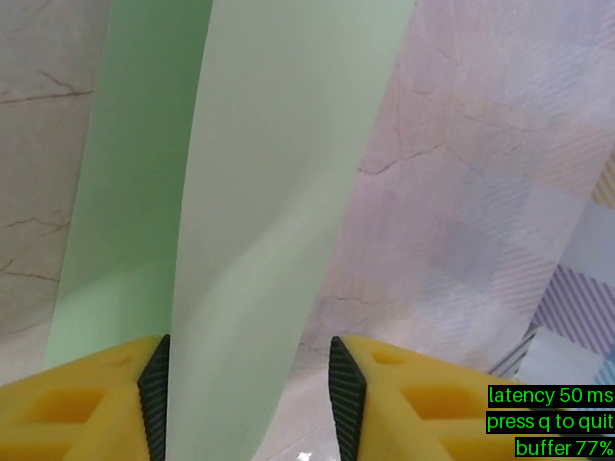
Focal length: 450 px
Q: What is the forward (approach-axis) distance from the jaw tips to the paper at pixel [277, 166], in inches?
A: 2.2 in
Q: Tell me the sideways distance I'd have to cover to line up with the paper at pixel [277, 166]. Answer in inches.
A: 0.3 in right
